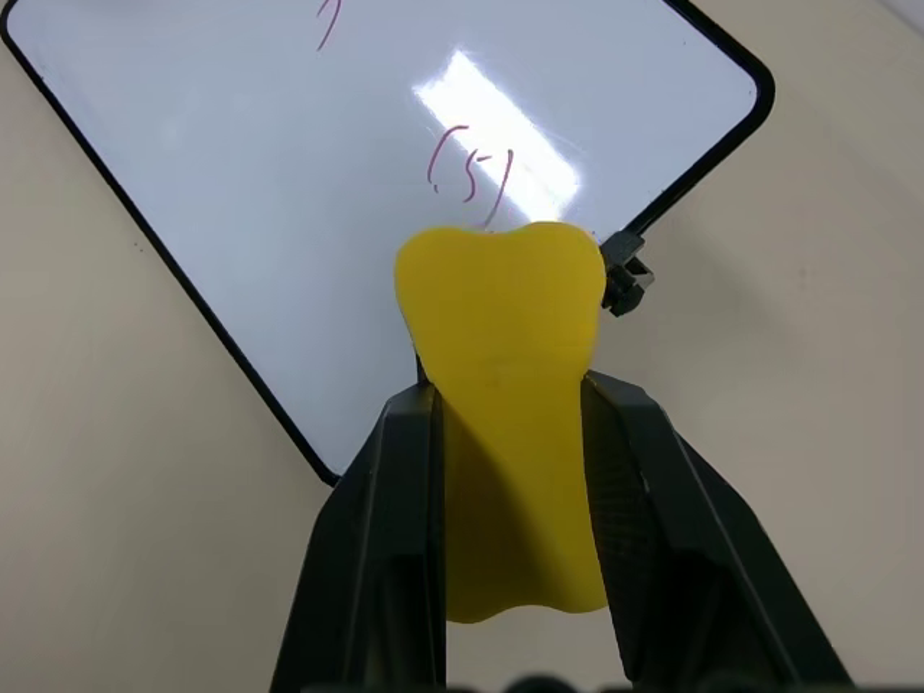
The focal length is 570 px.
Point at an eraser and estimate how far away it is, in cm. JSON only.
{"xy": [506, 420], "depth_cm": 9.4}
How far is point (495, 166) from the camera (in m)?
0.16
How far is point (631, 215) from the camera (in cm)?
14.3
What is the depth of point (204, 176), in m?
0.20
